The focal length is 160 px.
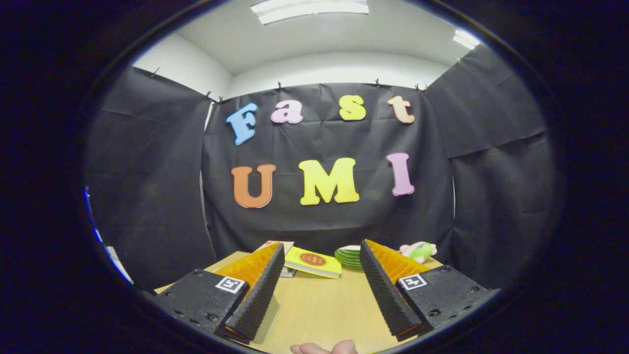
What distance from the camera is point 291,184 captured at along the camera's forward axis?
0.94 m

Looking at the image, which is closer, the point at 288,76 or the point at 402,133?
the point at 402,133

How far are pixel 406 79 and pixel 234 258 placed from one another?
2050 mm

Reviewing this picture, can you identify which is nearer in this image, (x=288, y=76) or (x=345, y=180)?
(x=345, y=180)

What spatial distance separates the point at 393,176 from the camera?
893mm

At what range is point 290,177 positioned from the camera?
0.95 metres

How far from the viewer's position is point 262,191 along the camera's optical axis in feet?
3.14

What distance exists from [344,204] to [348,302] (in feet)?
2.00

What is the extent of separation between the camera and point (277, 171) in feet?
3.16

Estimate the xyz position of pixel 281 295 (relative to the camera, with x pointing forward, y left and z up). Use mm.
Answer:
(438, 145, -473)

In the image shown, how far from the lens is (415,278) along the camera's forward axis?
72 millimetres

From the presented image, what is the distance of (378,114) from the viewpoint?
37.11 inches

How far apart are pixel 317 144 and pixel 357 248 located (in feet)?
2.28

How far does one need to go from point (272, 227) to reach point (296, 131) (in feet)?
2.31

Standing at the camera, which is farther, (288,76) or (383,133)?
(288,76)

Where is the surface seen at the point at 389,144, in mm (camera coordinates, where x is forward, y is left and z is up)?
(921, -433, 276)

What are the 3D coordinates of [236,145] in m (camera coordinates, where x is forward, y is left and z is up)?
(1.008, 0.599, 0.306)

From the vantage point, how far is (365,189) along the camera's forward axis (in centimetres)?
90.6

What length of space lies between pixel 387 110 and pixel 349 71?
59.4 cm

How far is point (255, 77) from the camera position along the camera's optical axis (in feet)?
3.90

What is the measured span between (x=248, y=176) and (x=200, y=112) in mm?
795
